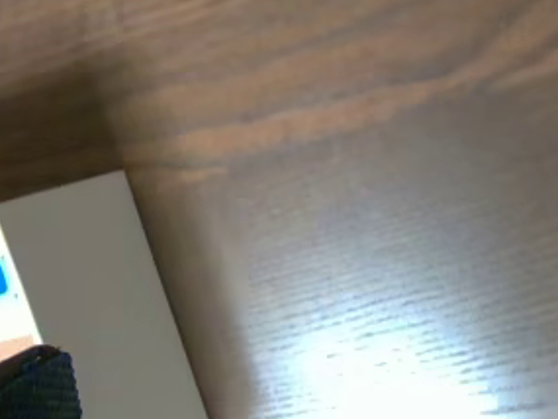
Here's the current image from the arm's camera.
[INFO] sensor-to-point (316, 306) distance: 34 cm
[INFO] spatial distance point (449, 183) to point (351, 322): 9 cm
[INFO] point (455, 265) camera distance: 31 cm
